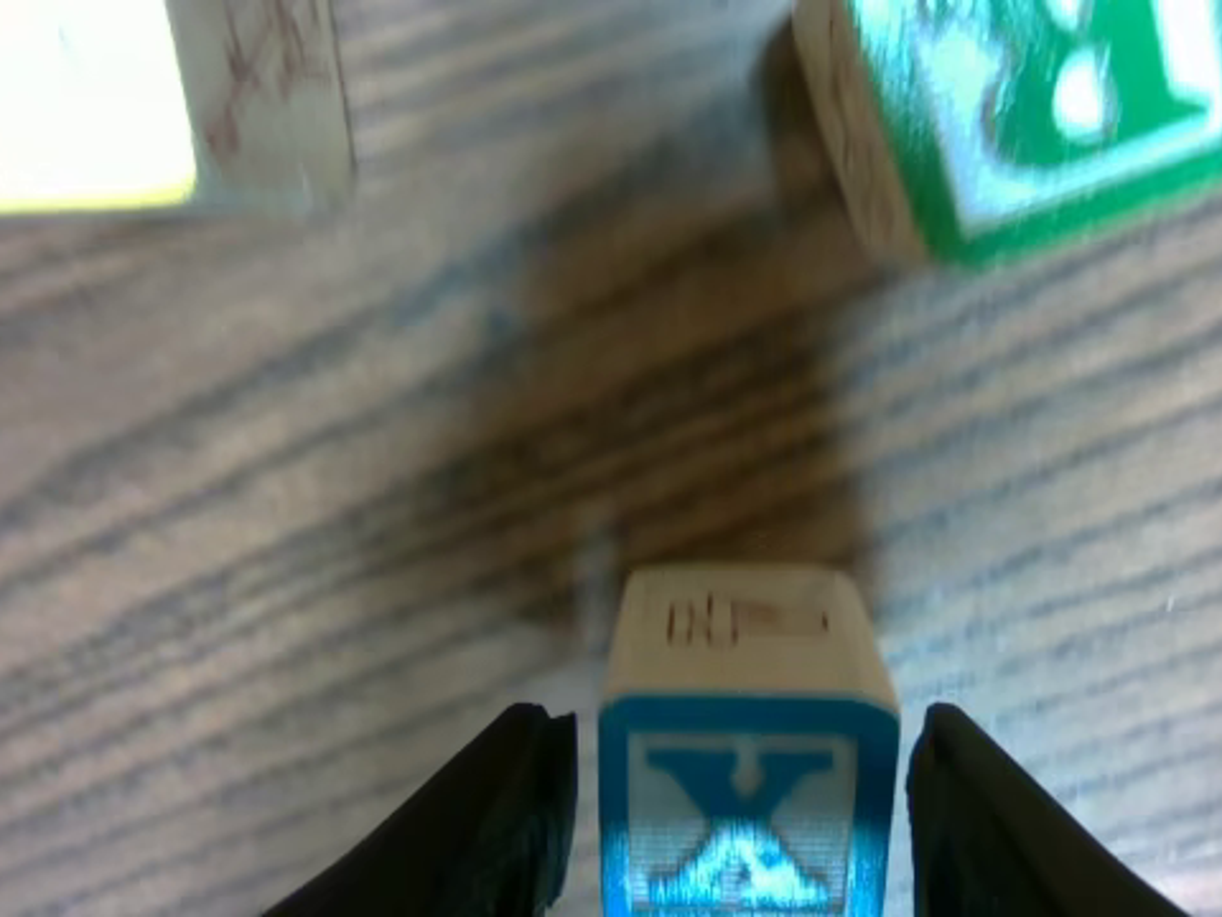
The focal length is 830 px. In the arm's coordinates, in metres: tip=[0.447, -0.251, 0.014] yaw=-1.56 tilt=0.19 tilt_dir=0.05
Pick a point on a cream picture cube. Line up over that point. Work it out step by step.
Cream picture cube: pixel (747, 727)
Where the gripper would land: (704, 753)
Gap right in the image ≈ 0.005 m
Gap up in the image ≈ 0.011 m
Image right, in the arm's axes = (cos(yaw), sin(yaw)) = (cos(-1.56), sin(-1.56)) = (0.011, -1.000)
Image up, in the arm's axes = (-sin(yaw), cos(yaw)) = (1.000, 0.011)
Move = gap right × image right + gap up × image up = 0.005 × (0.011, -1.000) + 0.011 × (1.000, 0.011) = (0.011, -0.005) m
Goal = tip + move = (0.447, -0.251) + (0.011, -0.005) = (0.458, -0.256) m
Length of the move = √(0.011² + (-0.005)²) = 0.012 m
Lined up before moving (within 0.02 m)? 0.012 < 0.02, so yes
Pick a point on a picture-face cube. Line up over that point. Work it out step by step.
Picture-face cube: pixel (1029, 115)
Where the gripper would land: (704, 753)
Gap right in the image ≈ 0.025 m
Gap up in the image ≈ 0.067 m
Image right, in the arm's axes = (cos(yaw), sin(yaw)) = (cos(-1.56), sin(-1.56)) = (0.011, -1.000)
Image up, in the arm's axes = (-sin(yaw), cos(yaw)) = (1.000, 0.011)
Move = gap right × image right + gap up × image up = 0.025 × (0.011, -1.000) + 0.067 × (1.000, 0.011) = (0.067, -0.024) m
Goal = tip + move = (0.447, -0.251) + (0.067, -0.024) = (0.514, -0.275) m
Length of the move = √(0.067² + (-0.024)²) = 0.071 m
Lined up before moving (within 0.02 m)? 0.071 ≥ 0.02, so no
